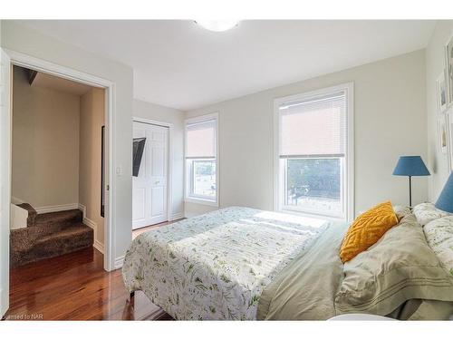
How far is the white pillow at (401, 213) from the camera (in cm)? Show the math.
Endpoints: (397, 216), (411, 208)
Physical size: about 11.7 cm
Apparent size = sqrt((411 - 397)^2 + (216 - 208)^2) = 16 px
Focal length: about 210 px
Depth = focal length * physical size / apparent size = 210 * 11.7 / 16 = 153.6 cm
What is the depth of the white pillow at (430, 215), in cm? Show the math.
Endpoints: (420, 223), (452, 214)
Physical size: about 21.9 cm
Apparent size = sqrt((452 - 420)^2 + (223 - 214)^2) = 33 px
Depth = focal length * physical size / apparent size = 210 * 21.9 / 33 = 139.4 cm
